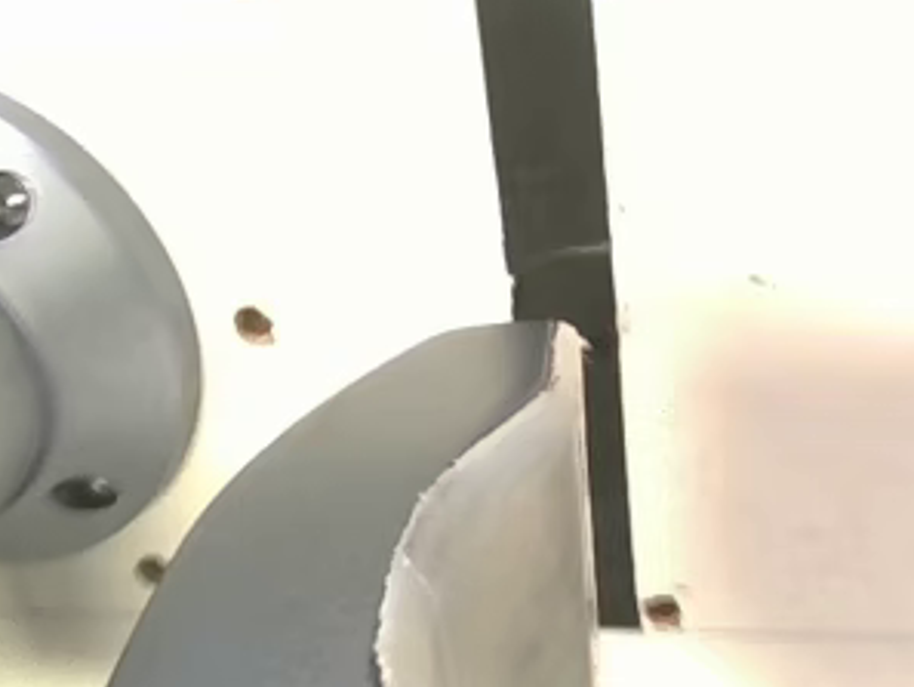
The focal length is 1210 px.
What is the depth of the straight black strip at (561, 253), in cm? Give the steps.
True size ≈ 1.9 cm
Edges: (507, 258), (612, 249)
Apparent size = sqrt((612 - 507)^2 + (258 - 249)^2) = 105 px
Distance from the camera = focal length * true size / apparent size = 1210 * 1.9 / 105 = 21.9 cm
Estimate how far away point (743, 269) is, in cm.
21.8
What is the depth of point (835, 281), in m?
0.22
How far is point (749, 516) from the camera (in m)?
0.24
